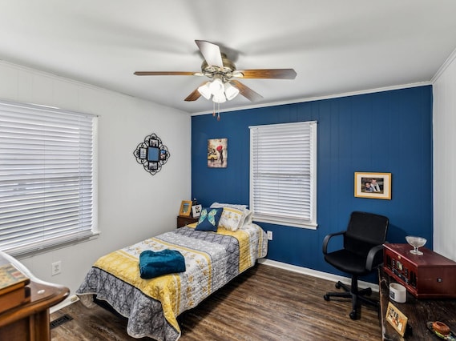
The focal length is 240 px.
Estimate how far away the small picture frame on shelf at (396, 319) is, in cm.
152.1
